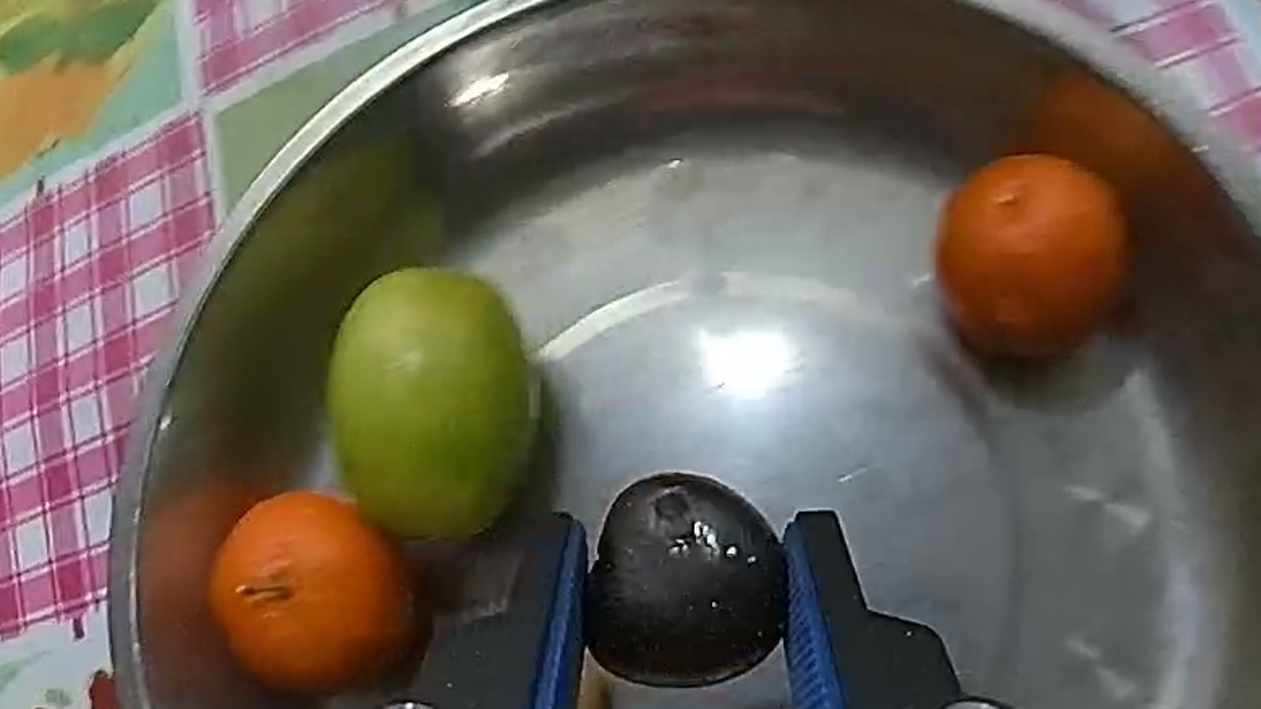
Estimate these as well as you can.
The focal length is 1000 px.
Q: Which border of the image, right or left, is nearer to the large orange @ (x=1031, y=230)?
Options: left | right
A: right
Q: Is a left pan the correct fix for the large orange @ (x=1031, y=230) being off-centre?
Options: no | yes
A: no
